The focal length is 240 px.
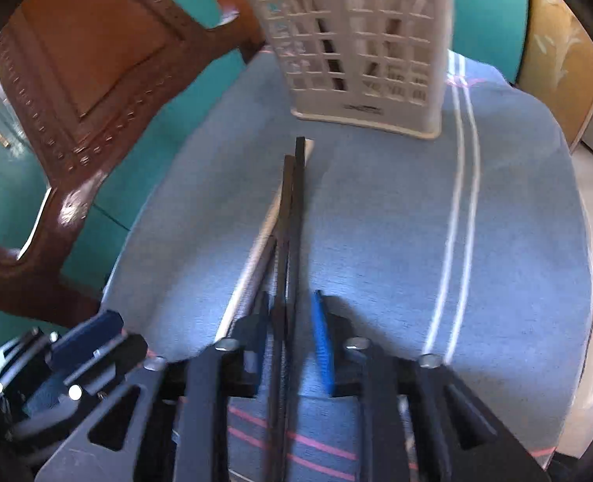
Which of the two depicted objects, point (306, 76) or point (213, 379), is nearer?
point (213, 379)

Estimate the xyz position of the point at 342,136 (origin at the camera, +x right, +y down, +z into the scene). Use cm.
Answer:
(3.6, -8.2, 17.4)

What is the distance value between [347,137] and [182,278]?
159 mm

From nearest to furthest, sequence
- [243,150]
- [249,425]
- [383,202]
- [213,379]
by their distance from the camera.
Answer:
[213,379]
[249,425]
[383,202]
[243,150]

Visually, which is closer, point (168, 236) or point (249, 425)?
point (249, 425)

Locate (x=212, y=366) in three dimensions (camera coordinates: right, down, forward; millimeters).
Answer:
(-26, 39, 64)

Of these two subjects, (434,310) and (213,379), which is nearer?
(213,379)

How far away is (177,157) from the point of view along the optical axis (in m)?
0.185

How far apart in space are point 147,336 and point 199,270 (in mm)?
65

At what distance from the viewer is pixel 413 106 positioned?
0.451 feet

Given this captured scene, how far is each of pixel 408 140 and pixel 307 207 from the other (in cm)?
9.7

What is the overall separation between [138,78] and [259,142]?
12.2cm

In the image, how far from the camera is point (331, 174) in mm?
162

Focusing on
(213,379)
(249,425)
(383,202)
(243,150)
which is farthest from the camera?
(243,150)

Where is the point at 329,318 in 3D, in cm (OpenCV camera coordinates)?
(1.4, 3.3, 9.8)

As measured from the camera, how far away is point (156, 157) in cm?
16.7

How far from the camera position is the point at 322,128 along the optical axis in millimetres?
180

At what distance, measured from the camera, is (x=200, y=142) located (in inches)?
7.77

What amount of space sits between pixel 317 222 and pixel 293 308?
0.055 meters

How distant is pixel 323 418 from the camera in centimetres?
10.3

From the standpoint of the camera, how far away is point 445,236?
12.8cm

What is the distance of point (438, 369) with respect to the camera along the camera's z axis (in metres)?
0.061
